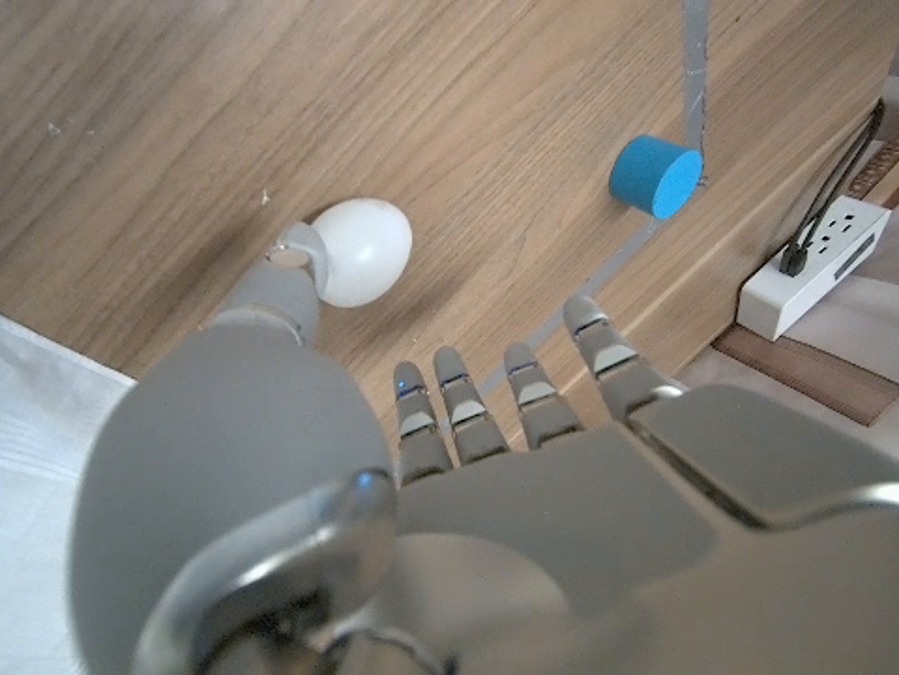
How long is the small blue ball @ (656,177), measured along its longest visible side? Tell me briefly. At its longest, the small blue ball @ (656,177) measures roughly 2.1in.
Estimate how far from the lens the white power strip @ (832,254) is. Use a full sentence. Measured from the camera, the white power strip @ (832,254) is 17.9in away.
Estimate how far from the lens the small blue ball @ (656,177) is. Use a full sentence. From where the picture was taken, the small blue ball @ (656,177) is about 10.1in away.
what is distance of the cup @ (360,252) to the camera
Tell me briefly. The picture puts the cup @ (360,252) at a depth of 7.1in.
